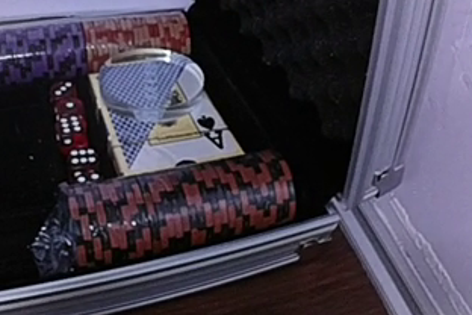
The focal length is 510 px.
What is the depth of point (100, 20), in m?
0.310
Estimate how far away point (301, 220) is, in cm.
23.3
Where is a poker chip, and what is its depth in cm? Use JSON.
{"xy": [117, 221], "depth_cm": 19.9}
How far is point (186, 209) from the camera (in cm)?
21.1
